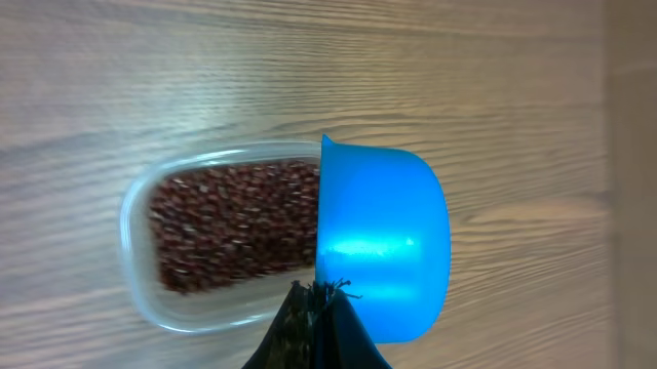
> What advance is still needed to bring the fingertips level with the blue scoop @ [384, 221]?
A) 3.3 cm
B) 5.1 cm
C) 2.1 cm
C
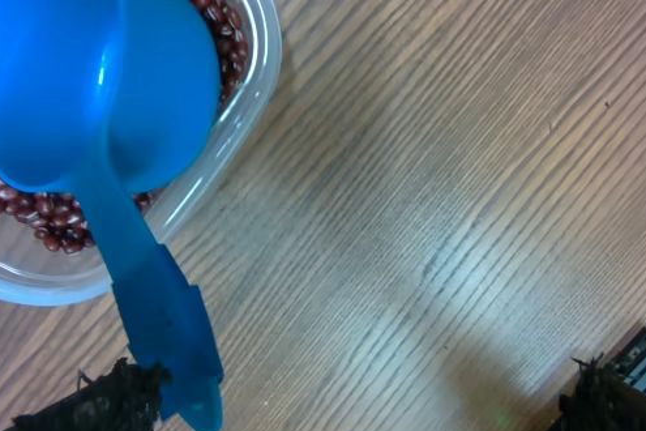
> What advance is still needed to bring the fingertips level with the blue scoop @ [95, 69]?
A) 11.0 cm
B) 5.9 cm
B
